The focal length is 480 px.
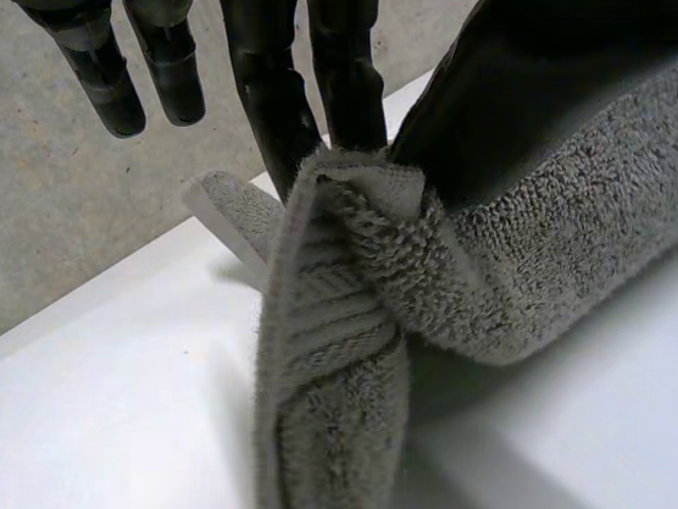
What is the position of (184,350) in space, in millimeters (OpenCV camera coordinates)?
(-108, 68, 332)

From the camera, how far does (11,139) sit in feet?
1.887

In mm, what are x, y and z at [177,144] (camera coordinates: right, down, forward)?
(-224, -152, 658)

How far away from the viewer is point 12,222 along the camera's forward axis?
0.597 m

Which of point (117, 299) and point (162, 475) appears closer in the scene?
point (162, 475)

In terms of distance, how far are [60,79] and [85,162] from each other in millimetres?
103

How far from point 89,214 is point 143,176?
8.7cm

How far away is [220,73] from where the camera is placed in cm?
65.8

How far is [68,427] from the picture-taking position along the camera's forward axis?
1.034ft

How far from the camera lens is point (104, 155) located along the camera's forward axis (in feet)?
2.044

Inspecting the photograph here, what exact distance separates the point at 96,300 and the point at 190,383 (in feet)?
1.001

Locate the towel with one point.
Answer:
(338, 366)

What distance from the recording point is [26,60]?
56.2cm

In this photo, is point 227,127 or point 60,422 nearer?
point 60,422

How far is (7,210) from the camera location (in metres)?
0.592

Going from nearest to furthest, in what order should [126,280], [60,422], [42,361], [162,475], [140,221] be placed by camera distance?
1. [162,475]
2. [60,422]
3. [42,361]
4. [126,280]
5. [140,221]

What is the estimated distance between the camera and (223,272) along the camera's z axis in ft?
1.410

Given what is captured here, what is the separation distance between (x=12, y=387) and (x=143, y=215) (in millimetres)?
298
